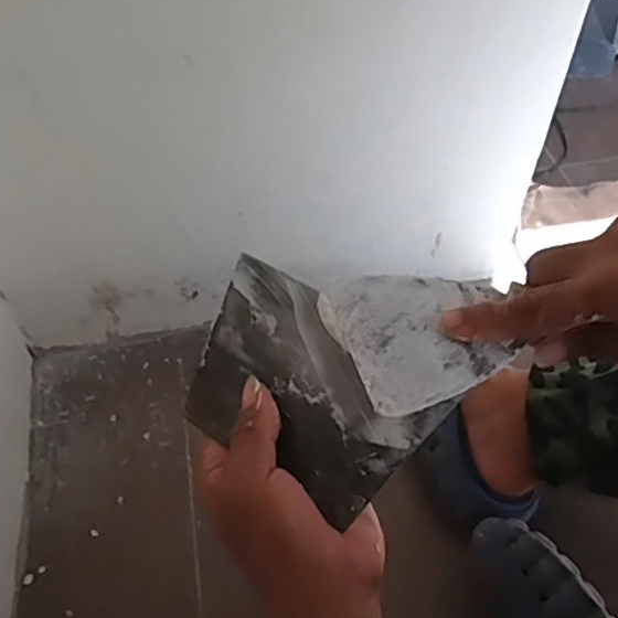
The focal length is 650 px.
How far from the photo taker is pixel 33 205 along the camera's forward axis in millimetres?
668

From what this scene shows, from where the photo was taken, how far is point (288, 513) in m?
0.306

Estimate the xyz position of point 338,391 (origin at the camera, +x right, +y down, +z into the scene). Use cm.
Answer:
(1.5, 4.2, 33.7)

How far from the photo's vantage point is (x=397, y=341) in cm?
33.3

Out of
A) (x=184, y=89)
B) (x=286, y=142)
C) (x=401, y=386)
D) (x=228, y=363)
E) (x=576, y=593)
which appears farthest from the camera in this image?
(x=286, y=142)

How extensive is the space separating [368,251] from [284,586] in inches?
21.45

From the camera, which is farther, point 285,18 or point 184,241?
point 184,241

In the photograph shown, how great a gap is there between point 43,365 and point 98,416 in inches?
4.82

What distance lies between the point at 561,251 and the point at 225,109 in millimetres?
375

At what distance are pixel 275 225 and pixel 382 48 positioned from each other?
9.19 inches

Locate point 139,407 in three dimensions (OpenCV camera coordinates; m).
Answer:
(-0.202, 0.118, 0.781)

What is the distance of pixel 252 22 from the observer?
54.6 cm

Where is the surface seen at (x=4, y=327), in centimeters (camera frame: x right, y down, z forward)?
(-35.7, 2.1, 76.8)

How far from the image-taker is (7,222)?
0.677 m

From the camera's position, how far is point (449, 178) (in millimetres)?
718

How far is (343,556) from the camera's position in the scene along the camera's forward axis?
0.309m

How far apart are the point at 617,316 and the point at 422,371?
92 mm

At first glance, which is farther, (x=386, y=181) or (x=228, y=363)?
(x=386, y=181)

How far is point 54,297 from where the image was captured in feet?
2.516

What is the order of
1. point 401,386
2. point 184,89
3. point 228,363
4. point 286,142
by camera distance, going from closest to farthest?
1. point 401,386
2. point 228,363
3. point 184,89
4. point 286,142

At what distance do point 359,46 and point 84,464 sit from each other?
528 mm

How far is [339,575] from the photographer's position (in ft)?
0.995

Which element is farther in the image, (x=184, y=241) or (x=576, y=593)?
(x=184, y=241)
